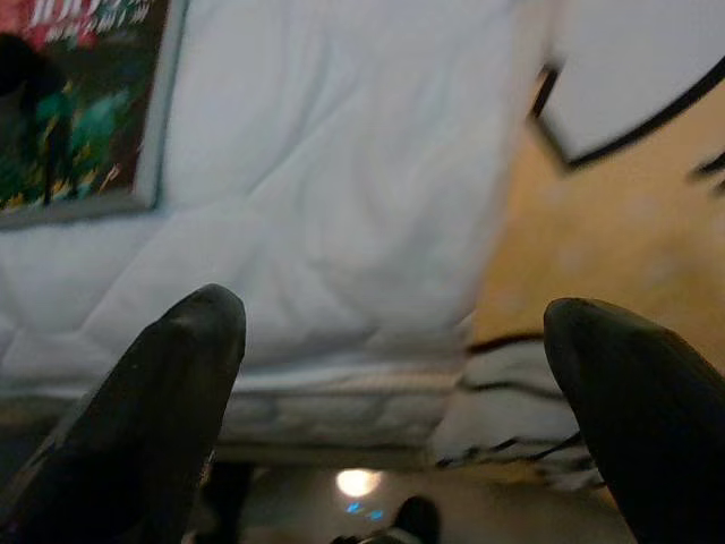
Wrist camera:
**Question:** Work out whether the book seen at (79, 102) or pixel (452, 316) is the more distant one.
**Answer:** The book seen at (79, 102)

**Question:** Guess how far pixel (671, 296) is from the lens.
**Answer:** 17.3 centimeters

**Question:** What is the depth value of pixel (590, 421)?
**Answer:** 8.7 centimeters

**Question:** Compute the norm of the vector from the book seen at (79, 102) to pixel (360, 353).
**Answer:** 19.4 centimeters

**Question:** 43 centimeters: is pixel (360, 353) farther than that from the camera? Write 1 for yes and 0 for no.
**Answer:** 0

